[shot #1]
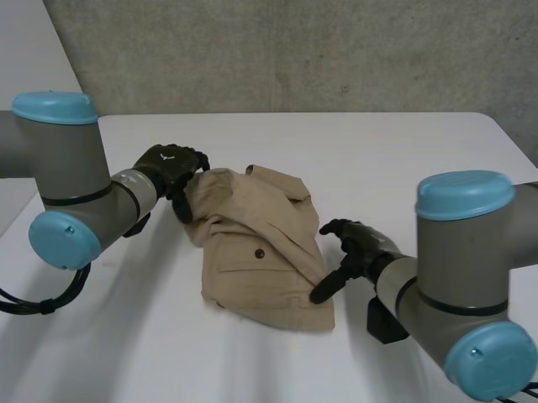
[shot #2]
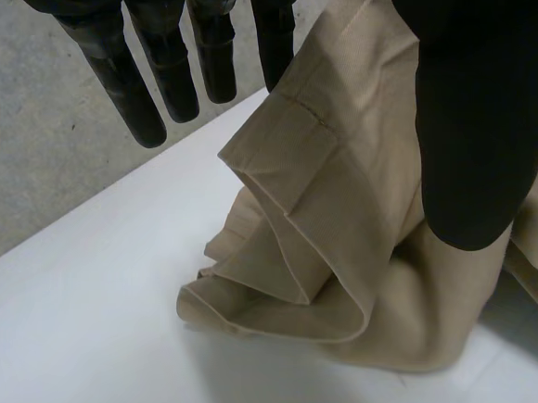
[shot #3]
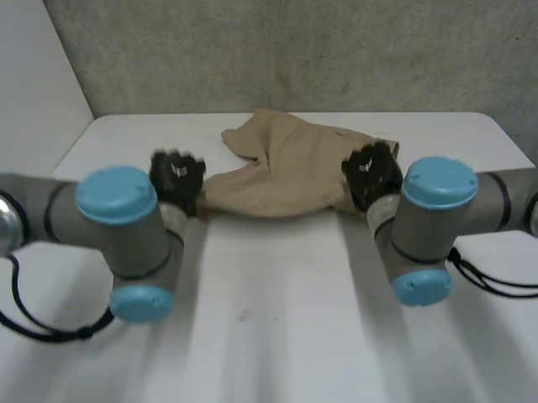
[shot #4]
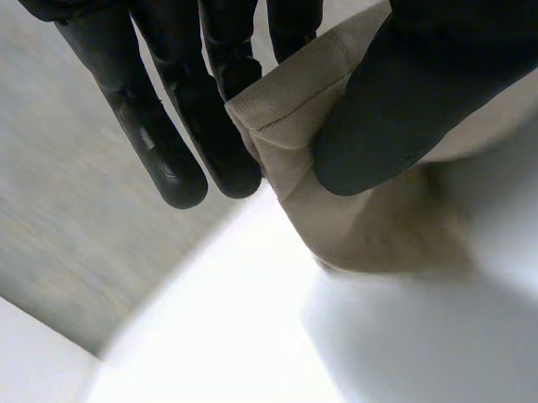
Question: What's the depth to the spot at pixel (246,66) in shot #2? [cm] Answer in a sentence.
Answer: Along the camera's viewing axis, the spot at pixel (246,66) in shot #2 is 63.1 cm out.

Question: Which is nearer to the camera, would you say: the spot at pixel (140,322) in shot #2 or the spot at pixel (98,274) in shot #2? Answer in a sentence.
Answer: Of the spot at pixel (140,322) in shot #2 and the spot at pixel (98,274) in shot #2, the shallower in depth is the spot at pixel (140,322) in shot #2.

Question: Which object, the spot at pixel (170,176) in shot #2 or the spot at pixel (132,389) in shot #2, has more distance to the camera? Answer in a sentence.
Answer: Of the spot at pixel (170,176) in shot #2 and the spot at pixel (132,389) in shot #2, the camera is farther from the spot at pixel (170,176) in shot #2.

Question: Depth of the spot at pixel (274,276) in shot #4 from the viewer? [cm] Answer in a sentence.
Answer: Seen from the camera, the spot at pixel (274,276) in shot #4 lies at a depth of 37.2 cm.

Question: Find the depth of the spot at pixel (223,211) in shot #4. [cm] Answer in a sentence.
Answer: Seen from the camera, the spot at pixel (223,211) in shot #4 lies at a depth of 62.9 cm.

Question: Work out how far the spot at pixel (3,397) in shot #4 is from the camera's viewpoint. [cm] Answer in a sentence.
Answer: The spot at pixel (3,397) in shot #4 appears at a camera distance of 44.8 cm.

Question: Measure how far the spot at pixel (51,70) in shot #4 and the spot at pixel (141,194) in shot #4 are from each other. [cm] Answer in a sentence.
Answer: A straight line from the spot at pixel (51,70) in shot #4 to the spot at pixel (141,194) in shot #4 would be 21.7 cm long.

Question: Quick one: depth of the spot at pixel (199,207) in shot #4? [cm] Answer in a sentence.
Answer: The spot at pixel (199,207) in shot #4 is at a depth of 62.0 cm.

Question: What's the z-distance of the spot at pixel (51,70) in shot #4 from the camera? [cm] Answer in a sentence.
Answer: The spot at pixel (51,70) in shot #4 has a depth from the camera of 53.2 cm.

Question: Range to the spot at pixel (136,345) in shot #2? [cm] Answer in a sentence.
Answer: The camera is separated from the spot at pixel (136,345) in shot #2 by 27.4 cm.

